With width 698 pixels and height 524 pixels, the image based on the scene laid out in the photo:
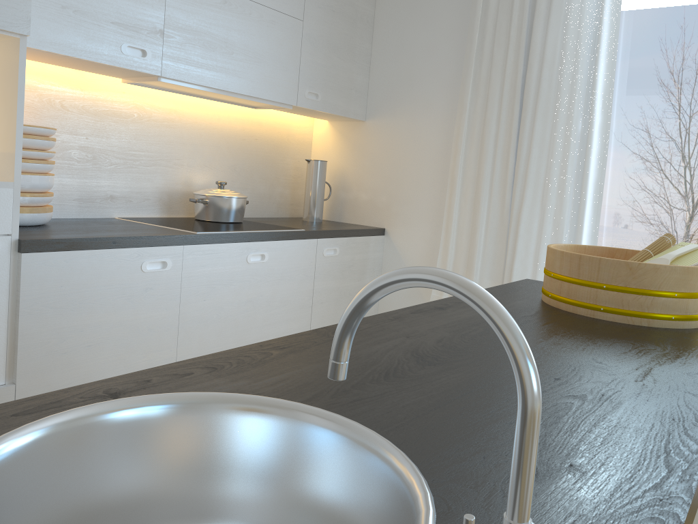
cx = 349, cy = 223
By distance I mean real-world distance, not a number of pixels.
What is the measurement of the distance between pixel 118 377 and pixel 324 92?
2.59 metres

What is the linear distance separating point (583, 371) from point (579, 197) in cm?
196

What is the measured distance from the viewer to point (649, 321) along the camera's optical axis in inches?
51.6

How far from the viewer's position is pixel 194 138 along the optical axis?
3.01m

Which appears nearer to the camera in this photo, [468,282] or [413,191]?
[468,282]

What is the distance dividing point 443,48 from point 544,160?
86 centimetres

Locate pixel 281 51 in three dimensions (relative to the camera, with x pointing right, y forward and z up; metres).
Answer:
(-0.32, 2.88, 0.82)

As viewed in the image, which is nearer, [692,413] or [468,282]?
[468,282]

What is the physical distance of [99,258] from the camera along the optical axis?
6.63 feet

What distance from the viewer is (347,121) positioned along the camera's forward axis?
3.57 metres

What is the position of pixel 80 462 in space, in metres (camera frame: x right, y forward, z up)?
(-0.27, 0.62, -0.24)

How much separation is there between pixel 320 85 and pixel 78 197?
130cm

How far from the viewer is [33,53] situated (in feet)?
6.79

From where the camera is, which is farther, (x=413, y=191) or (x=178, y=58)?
(x=413, y=191)

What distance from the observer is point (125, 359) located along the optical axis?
2147mm

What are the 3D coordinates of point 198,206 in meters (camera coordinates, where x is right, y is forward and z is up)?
(-0.72, 2.88, 0.08)

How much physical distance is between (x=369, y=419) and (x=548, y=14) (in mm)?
2594

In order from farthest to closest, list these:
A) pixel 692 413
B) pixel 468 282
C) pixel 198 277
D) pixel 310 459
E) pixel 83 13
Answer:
pixel 198 277 > pixel 83 13 > pixel 692 413 > pixel 310 459 > pixel 468 282

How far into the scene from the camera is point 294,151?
3.61 m

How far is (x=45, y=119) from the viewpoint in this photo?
2.41 metres

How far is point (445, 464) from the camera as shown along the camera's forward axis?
58cm

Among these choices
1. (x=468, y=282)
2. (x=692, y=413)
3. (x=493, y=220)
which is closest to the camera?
(x=468, y=282)

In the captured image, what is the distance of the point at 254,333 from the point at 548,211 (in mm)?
1438
